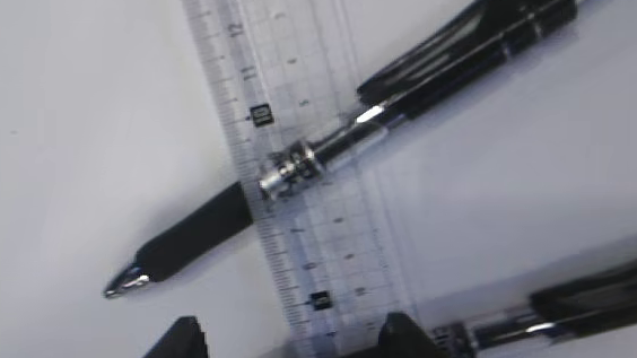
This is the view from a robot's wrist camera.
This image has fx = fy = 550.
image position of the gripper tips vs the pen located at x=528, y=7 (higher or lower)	Lower.
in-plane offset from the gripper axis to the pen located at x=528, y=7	54 mm right / 64 mm up.
